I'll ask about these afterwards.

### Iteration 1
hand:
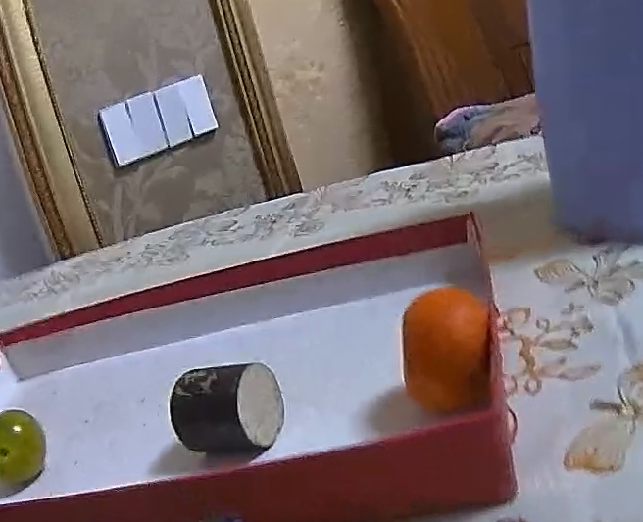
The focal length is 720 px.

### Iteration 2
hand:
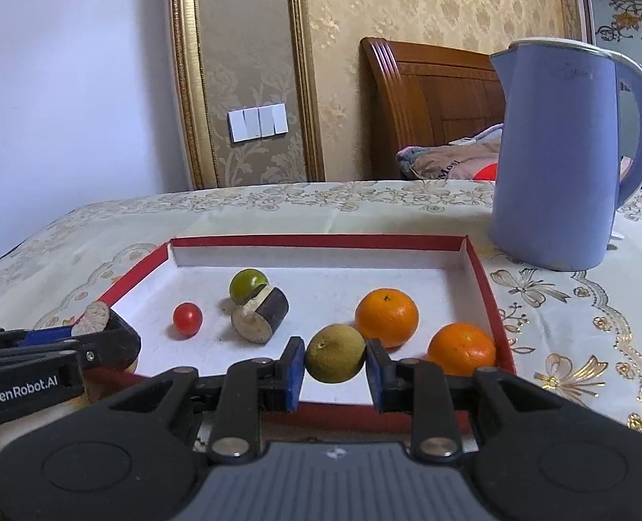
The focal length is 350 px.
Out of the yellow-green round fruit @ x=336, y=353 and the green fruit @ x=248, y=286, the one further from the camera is the green fruit.
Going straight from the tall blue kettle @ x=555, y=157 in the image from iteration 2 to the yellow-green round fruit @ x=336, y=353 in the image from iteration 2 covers 30 cm.
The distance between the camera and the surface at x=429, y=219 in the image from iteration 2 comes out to 44 cm.
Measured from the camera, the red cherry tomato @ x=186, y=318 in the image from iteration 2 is 27 cm away.
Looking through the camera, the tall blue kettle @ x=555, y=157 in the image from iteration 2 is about 28 cm away.
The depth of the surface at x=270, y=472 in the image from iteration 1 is 22 cm.
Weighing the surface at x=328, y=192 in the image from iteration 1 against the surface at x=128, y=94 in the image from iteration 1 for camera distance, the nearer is the surface at x=328, y=192 in the image from iteration 1.
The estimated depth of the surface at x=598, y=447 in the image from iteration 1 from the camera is 22 cm.
